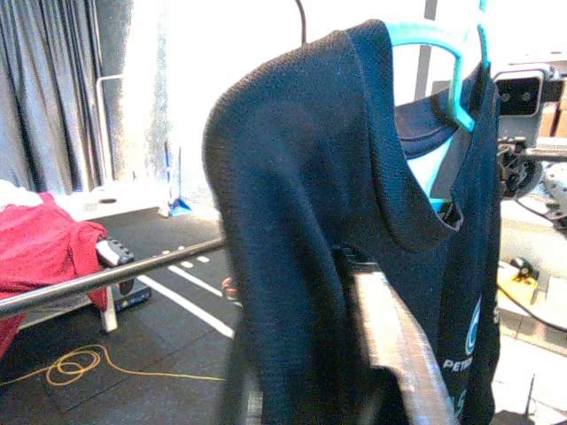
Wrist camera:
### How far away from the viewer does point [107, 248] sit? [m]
About 1.074m

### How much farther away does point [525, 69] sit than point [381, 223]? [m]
About 0.151m

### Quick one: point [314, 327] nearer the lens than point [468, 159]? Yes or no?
Yes

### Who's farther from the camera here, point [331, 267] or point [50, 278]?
Point [50, 278]

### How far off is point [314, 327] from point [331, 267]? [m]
About 0.014m

